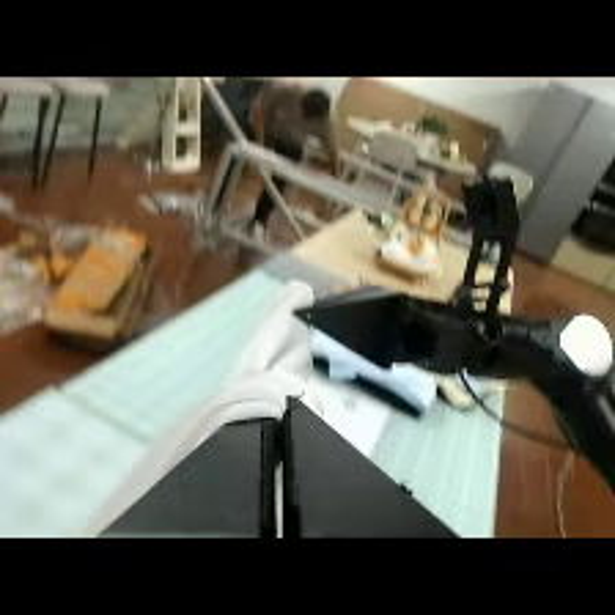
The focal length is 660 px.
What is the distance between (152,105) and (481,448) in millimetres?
4368

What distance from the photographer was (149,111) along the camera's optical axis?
510.8 cm

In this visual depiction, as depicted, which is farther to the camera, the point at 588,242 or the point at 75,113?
the point at 588,242

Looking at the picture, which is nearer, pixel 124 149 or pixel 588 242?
pixel 124 149

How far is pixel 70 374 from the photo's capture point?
8.135 ft

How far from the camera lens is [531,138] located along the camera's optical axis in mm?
5878

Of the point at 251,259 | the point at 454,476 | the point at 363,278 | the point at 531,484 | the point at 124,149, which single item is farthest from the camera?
the point at 124,149

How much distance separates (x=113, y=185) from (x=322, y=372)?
3318mm

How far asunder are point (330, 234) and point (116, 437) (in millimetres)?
1597

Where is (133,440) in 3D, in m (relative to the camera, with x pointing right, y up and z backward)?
(-0.243, -0.195, -1.045)

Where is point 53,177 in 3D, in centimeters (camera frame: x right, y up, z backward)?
(-146.8, 88.8, -415.3)

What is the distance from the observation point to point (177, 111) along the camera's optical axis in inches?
196.11

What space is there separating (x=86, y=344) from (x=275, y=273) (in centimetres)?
105.5

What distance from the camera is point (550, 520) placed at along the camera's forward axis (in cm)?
295.2

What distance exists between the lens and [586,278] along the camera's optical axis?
632.1 cm

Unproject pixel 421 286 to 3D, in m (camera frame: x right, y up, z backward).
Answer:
(0.449, 0.103, -2.197)

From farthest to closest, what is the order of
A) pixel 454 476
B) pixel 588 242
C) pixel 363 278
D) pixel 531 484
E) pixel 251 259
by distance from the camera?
pixel 588 242 > pixel 251 259 > pixel 531 484 > pixel 363 278 > pixel 454 476

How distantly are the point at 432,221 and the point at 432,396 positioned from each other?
2.841 ft

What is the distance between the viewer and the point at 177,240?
12.897 ft

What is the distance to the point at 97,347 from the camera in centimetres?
261.1

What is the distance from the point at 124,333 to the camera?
2779 mm

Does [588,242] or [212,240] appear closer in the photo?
[212,240]

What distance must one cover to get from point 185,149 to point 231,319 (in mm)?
3933
